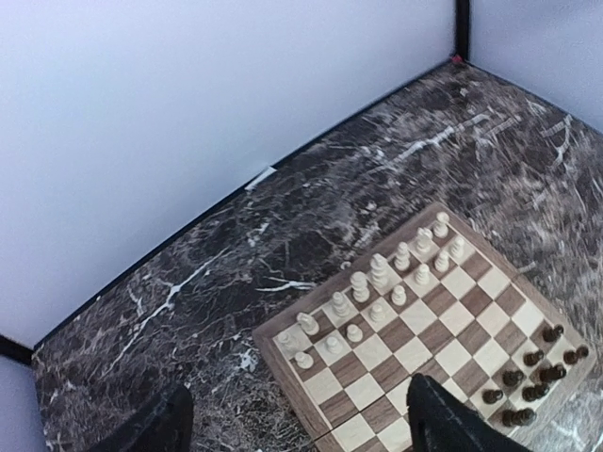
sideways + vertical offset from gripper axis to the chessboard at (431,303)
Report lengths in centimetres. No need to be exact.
right 14 centimetres; down 12 centimetres
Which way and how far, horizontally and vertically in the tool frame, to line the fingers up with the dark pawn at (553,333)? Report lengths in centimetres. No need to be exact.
right 27 centimetres; down 12 centimetres
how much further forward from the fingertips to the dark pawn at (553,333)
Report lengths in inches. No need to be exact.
approx. 5 inches
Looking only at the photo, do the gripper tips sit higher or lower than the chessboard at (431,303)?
lower
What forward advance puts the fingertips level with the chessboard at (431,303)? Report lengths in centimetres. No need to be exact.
approx. 20 centimetres
